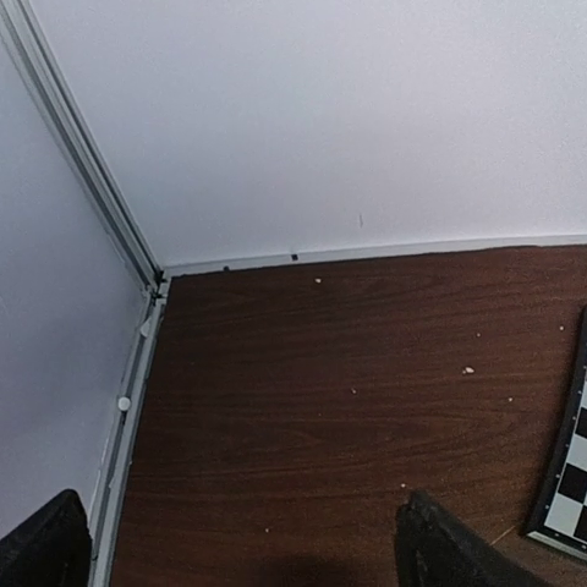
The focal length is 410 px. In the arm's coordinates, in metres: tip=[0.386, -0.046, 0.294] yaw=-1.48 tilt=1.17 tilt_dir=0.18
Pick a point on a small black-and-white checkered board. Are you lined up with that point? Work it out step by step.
Small black-and-white checkered board: pixel (558, 525)
Where the gripper would land, going straight down: (312, 582)
Error right in the picture ≈ 0.223 m
Error up in the picture ≈ 0.005 m
Picture right, in the arm's axes = (cos(yaw), sin(yaw)) = (cos(-1.48), sin(-1.48)) = (0.091, -0.996)
Picture up, in the arm's axes = (-sin(yaw), cos(yaw)) = (0.996, 0.091)
Move = error right · picture right + error up · picture up = 0.223 · (0.091, -0.996) + 0.005 · (0.996, 0.091) = (0.025, -0.222) m
New position = tip + move = (0.386, -0.046) + (0.025, -0.222) = (0.411, -0.268) m
Distance to move = √(0.025² + (-0.222)²) = 0.223 m
Lined up (within 0.02 m)? 0.223 ≥ 0.02, so no
